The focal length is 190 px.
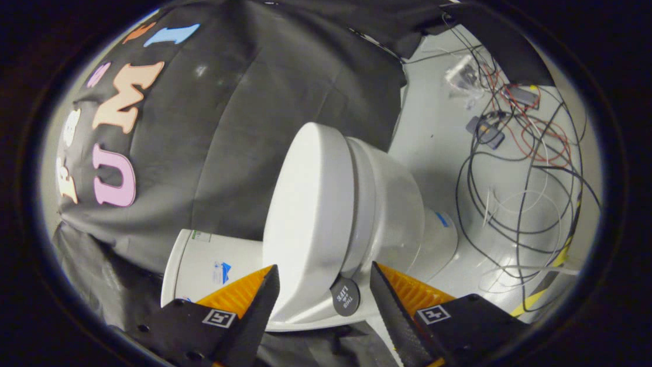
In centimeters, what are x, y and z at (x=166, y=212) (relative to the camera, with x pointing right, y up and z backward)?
(-65.2, -12.3, -57.4)

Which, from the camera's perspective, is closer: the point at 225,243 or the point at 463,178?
the point at 463,178

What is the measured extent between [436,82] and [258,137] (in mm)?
702

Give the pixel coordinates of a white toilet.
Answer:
(393, 211)

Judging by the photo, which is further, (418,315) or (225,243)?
(225,243)

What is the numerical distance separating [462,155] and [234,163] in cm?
71.5

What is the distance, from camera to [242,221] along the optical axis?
0.693m

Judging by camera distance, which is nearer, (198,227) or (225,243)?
(225,243)

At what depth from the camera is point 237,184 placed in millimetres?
653

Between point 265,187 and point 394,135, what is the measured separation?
0.573m

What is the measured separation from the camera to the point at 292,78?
60.6cm

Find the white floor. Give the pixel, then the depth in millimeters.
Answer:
(434, 128), 523 millimeters

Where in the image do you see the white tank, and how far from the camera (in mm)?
(205, 263), 392 mm

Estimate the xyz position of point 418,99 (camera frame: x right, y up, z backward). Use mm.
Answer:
(361, 390, -630)

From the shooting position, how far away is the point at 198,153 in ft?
1.891

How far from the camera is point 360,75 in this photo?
2.154 feet

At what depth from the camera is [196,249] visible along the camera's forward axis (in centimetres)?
41.8

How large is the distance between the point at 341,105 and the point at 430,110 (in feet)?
1.086

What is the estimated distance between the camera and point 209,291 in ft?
1.070

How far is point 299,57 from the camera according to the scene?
58.5cm

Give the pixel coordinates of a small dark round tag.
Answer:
(345, 295)
